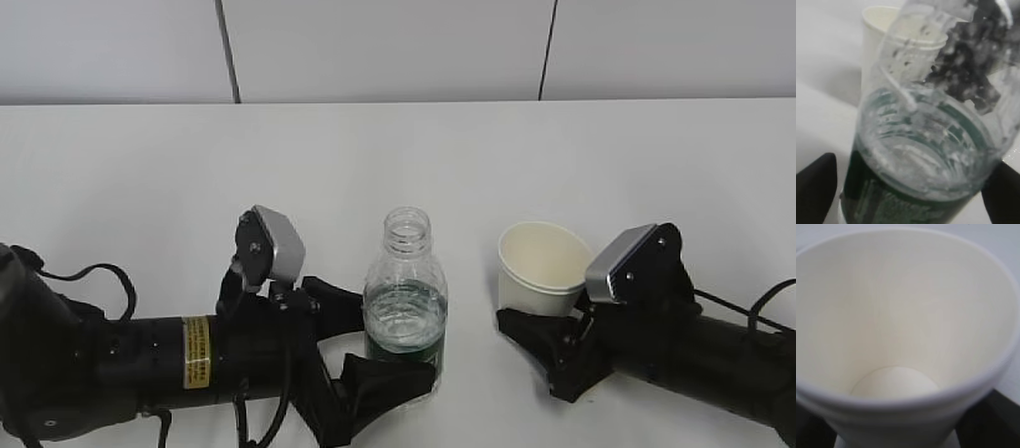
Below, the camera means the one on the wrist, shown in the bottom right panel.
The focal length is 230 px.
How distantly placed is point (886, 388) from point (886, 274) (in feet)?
0.233

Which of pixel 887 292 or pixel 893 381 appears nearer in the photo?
pixel 887 292

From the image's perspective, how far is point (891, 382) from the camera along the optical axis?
14.5cm

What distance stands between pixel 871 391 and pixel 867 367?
1.5 cm

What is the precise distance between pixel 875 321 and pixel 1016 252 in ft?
0.725

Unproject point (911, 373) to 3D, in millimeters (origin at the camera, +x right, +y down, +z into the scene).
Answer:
(2, 24, 150)

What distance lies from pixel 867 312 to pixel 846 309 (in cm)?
1.3

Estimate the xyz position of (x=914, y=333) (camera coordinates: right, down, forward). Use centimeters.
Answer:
(0.4, -0.1, 13.1)

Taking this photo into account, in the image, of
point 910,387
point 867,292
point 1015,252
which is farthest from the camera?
point 1015,252

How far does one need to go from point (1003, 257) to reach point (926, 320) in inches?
7.42

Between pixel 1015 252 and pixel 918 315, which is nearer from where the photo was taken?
pixel 918 315

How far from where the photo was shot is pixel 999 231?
30.9 centimetres

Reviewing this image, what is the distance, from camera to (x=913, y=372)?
0.492ft

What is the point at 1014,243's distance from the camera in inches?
11.20

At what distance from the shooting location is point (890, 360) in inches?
5.89

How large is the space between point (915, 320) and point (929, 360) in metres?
0.028

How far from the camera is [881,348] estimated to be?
14.1cm

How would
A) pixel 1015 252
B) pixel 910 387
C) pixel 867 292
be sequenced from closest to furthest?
pixel 867 292, pixel 910 387, pixel 1015 252

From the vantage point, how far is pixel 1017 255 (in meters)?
0.264

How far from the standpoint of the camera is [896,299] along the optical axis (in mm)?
118

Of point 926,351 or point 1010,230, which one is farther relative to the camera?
point 1010,230

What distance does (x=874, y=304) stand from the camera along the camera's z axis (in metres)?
0.118

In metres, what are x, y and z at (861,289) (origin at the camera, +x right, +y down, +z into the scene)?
(-0.023, -0.023, 0.110)
